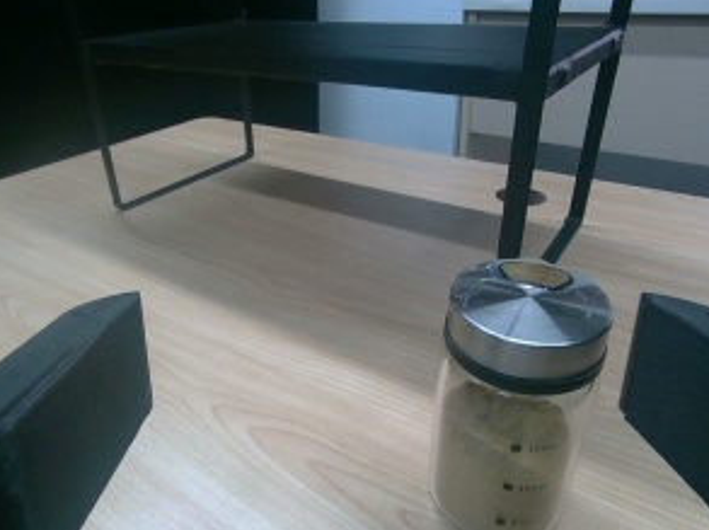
The silver lid located at (528,320) less wide than 0.03 meters?
=> no
